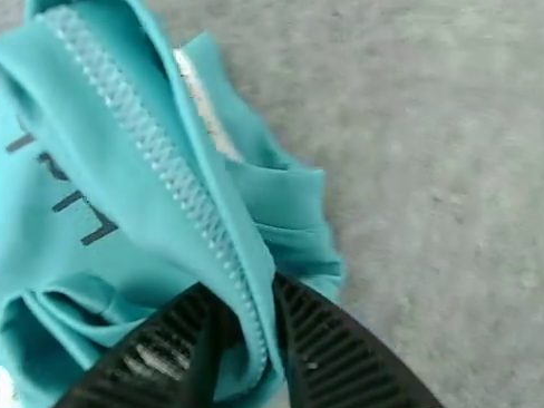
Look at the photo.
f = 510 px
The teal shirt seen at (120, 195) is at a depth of 0.108 meters.
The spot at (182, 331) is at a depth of 0.103 meters.
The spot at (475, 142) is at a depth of 0.213 meters.
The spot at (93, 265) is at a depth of 0.158 meters.
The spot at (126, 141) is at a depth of 0.107 meters.
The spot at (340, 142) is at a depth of 0.198 meters.
